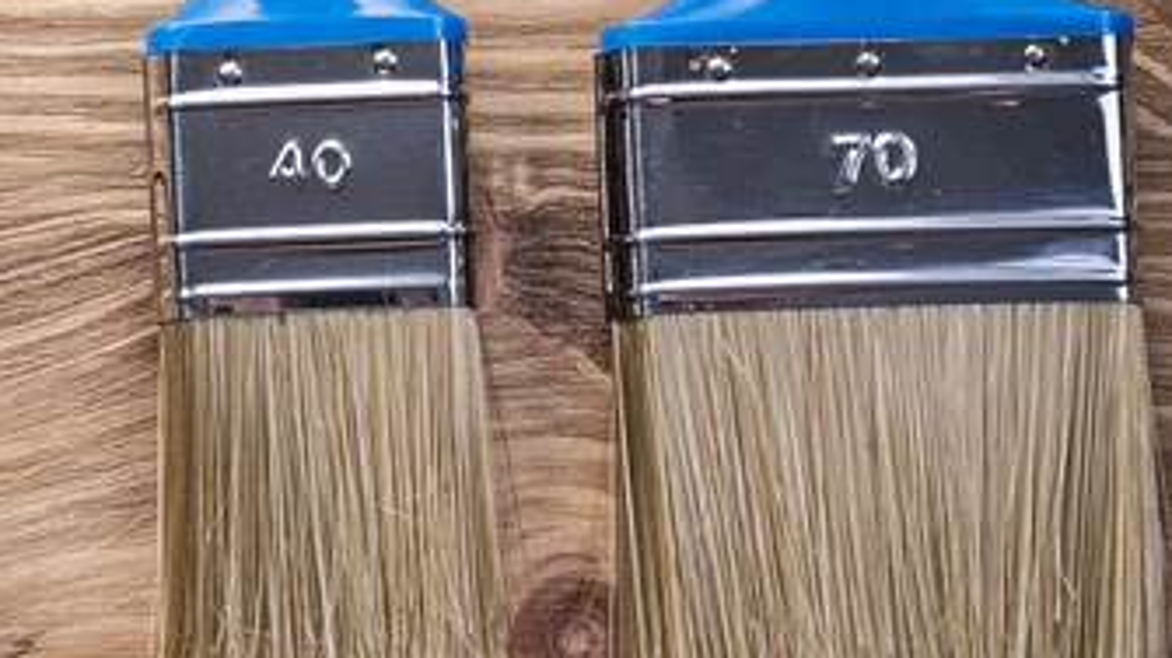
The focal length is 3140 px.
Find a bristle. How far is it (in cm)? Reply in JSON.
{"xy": [893, 544], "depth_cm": 41.3}
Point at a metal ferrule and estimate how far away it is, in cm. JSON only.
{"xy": [865, 176], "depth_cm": 41.9}
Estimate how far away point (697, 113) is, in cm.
42.0
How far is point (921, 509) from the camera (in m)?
0.413
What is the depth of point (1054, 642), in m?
0.412
